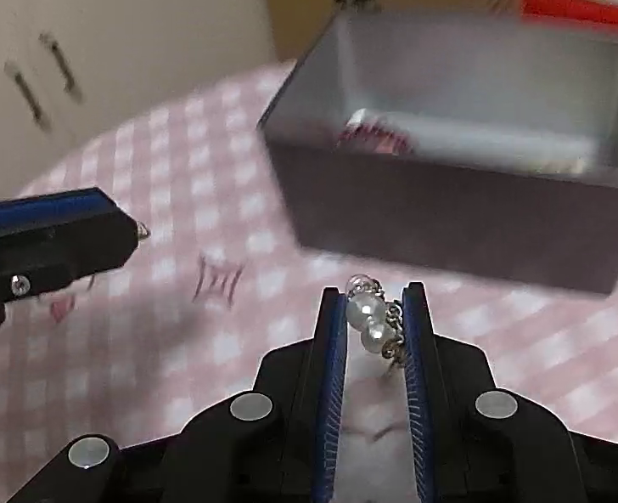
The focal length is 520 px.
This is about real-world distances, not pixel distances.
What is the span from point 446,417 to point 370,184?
11.7 centimetres

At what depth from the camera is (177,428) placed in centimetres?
19.7

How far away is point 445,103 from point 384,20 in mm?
56

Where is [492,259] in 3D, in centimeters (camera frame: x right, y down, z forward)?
(7.1, 0.4, 19.6)

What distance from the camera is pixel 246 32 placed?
3.290ft

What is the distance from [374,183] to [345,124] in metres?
0.102

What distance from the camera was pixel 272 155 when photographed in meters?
0.193

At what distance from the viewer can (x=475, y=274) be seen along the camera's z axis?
20.8 cm

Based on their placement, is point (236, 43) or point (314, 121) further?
point (236, 43)

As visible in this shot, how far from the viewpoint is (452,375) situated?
89 mm

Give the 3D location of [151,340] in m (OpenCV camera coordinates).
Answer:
(-0.070, 0.040, 0.224)

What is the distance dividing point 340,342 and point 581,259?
12.1cm

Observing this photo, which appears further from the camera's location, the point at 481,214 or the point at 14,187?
the point at 14,187

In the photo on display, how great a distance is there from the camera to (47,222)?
127 mm

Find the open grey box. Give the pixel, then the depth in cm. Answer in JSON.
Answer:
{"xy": [464, 161], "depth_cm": 16.1}

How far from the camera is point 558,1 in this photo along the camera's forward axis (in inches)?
38.36

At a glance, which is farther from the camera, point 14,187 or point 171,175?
point 14,187

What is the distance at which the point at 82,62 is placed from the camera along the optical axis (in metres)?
0.725
